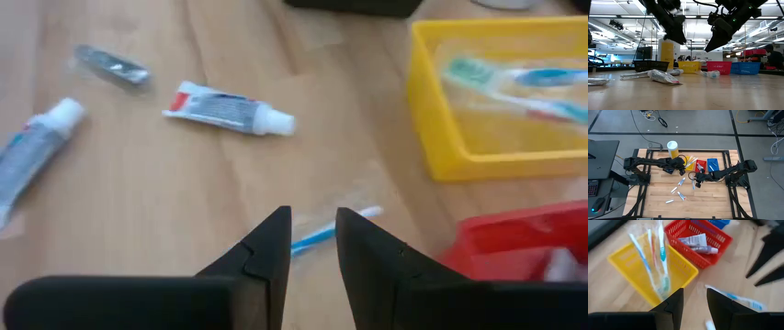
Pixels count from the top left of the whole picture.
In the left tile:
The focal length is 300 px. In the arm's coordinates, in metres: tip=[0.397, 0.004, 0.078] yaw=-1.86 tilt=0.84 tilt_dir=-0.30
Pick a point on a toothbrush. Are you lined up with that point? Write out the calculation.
Toothbrush: at (321, 233)
Where the gripper would land, going straight down: (306, 261)
Offset right in the image ≈ 0.010 m
Offset up in the image ≈ 0.016 m
Image right, in the arm's axes = (cos(yaw), sin(yaw)) = (cos(-1.86), sin(-1.86)) = (-0.285, -0.958)
Image up, in the arm's axes = (-sin(yaw), cos(yaw)) = (0.958, -0.285)
Move = offset right × image right + offset up × image up = 0.010 × (-0.285, -0.958) + 0.016 × (0.958, -0.285) = (0.012, -0.014) m
Target = tip + move = (0.397, 0.004) + (0.012, -0.014) = (0.409, -0.010) m
Distance to move = √(0.012² + (-0.014)²) = 0.018 m
Lined up (within 0.02 m)? 0.018 < 0.02, so yes
